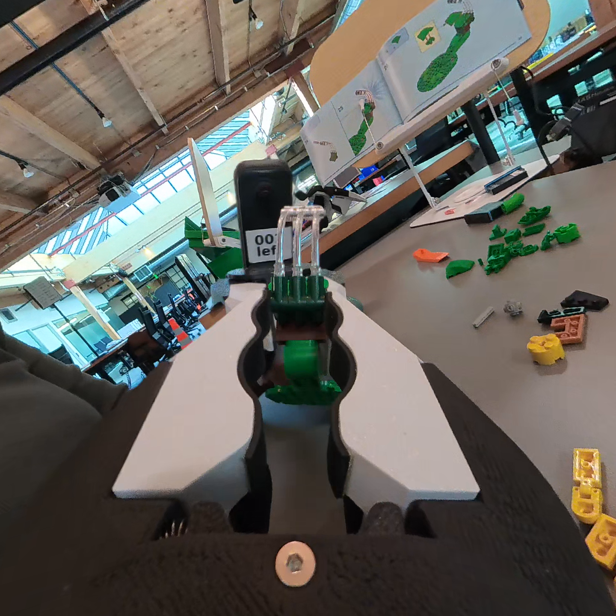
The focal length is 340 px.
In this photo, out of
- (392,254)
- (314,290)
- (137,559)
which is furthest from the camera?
(392,254)

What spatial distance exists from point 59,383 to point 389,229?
2.423 feet

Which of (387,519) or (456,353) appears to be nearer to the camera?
(387,519)

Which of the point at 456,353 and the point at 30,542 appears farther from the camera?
the point at 456,353

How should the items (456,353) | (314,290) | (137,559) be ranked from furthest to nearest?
(456,353), (314,290), (137,559)

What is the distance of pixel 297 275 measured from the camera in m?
0.139

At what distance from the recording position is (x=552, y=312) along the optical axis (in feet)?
0.754

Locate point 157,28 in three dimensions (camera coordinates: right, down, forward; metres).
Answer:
(-1.734, -3.191, 4.085)

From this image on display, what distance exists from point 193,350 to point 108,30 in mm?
4524

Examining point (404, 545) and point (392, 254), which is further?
point (392, 254)

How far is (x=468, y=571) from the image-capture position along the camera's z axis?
0.048 meters

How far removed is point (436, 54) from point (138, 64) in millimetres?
5219

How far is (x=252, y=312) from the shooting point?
11.7cm

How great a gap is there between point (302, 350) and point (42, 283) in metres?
5.663

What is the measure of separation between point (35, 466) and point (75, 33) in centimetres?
397.3

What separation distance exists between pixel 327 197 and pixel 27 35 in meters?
3.954

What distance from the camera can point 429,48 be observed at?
0.560 metres

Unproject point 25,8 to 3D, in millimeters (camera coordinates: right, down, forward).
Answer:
(-1374, -1445, 1715)

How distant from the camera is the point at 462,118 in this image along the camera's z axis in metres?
2.388

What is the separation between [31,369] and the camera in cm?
32.8

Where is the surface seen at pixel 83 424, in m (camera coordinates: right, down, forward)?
(-0.184, 0.096, 0.273)

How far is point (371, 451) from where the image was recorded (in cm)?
7.0

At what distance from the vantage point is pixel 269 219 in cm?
28.2
